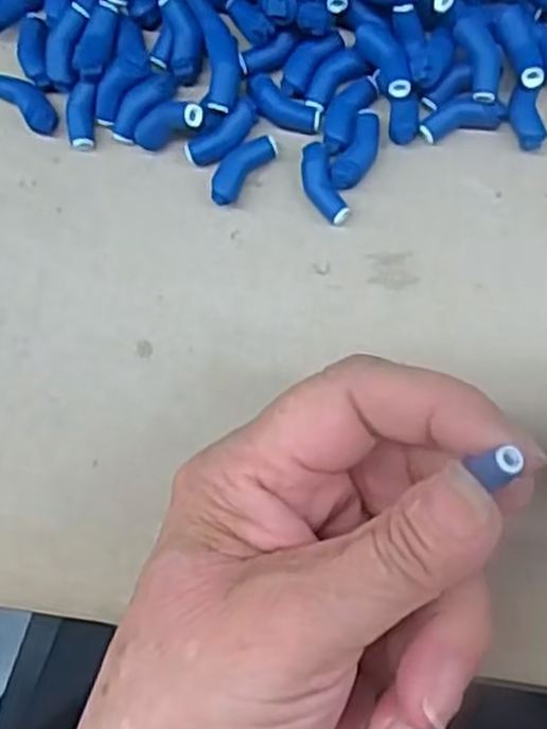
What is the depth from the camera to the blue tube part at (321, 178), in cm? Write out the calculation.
Opposite edges: (305, 145), (336, 226)
Physical span across the line of sight ≈ 2.5 cm
Apparent span = √((336 − 305)² + (226 − 145)²) = 87 px
Focal length ≈ 830 px
Distance = focal length × physical span ÷ apparent span = 830 × 2.5 ÷ 87 = 23.9 cm
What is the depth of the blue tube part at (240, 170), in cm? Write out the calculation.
Opposite edges: (270, 135), (212, 200)
Physical span across the line of sight ≈ 2.5 cm
Apparent span = √((270 − 212)² + (200 − 135)²) = 87 px
Distance = focal length × physical span ÷ apparent span = 830 × 2.5 ÷ 87 = 23.9 cm
